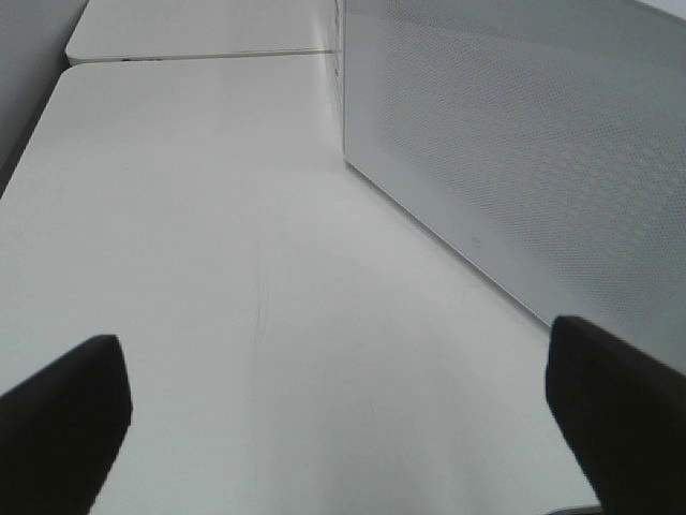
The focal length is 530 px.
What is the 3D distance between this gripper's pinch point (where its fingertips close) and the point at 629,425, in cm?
5.8

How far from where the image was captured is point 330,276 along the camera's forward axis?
0.45 meters

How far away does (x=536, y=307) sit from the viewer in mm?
416

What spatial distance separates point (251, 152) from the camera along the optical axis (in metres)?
0.57

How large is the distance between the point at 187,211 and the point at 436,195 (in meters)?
0.24

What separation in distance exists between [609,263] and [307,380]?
22.0 centimetres

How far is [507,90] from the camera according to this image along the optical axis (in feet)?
1.11

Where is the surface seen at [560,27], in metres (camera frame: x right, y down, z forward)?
(0.119, -0.113, 0.291)

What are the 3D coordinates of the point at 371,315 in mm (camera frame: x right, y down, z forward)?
(24, 66, 425)

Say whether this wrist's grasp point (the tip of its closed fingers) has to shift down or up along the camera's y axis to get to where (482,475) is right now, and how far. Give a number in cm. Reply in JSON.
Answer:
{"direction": "down", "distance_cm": 12.3}

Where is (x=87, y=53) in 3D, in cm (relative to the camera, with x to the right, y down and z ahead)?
(-33.8, -24.1, 71.2)

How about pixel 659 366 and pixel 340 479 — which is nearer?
pixel 659 366

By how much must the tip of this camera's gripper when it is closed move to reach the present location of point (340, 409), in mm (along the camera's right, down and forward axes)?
(0, 92, 253)

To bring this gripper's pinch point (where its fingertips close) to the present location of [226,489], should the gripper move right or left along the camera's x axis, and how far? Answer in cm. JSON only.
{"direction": "left", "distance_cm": 7.3}

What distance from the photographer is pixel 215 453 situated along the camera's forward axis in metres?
0.35

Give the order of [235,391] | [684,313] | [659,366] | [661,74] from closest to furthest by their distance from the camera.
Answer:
[659,366]
[661,74]
[684,313]
[235,391]

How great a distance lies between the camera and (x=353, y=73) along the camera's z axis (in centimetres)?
46.3

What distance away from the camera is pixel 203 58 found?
699 mm

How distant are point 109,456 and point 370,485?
263 millimetres

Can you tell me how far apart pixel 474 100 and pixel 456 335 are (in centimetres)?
17.7

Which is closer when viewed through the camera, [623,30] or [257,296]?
[623,30]

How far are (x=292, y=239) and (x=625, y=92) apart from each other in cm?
29.2

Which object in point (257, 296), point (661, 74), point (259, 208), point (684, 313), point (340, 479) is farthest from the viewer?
point (259, 208)

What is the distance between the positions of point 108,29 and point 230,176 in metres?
0.38

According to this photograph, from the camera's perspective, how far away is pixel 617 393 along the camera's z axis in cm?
9.5

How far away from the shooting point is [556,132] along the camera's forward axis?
0.32 metres

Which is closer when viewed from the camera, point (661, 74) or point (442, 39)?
point (661, 74)
